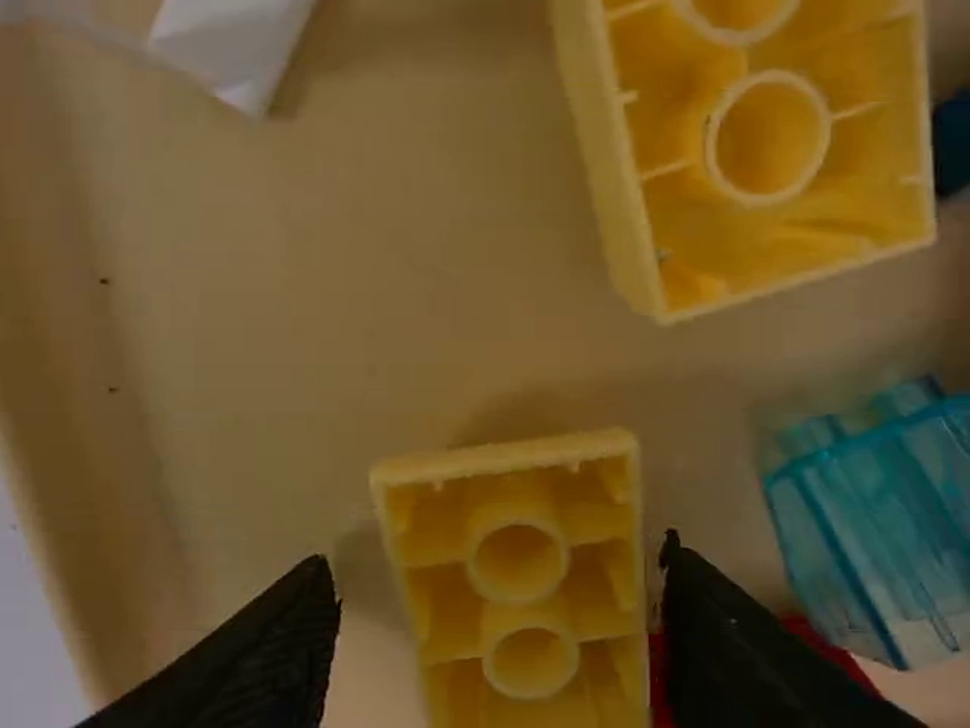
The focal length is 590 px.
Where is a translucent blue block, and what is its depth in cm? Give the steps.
Position in the image: (879, 517)
Opposite edges: (866, 402), (866, 657)
Size in the image = 657 - 402 = 255 px
True size ~ 4.0 cm
Depth = focal length * true size / size in the image = 590 * 4.0 / 255 = 9.3 cm
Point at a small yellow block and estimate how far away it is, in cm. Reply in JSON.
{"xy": [523, 645], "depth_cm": 8.1}
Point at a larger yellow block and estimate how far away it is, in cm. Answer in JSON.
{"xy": [773, 152], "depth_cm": 6.4}
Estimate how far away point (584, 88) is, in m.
0.07
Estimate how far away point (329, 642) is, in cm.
9.1
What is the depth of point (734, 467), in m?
0.10
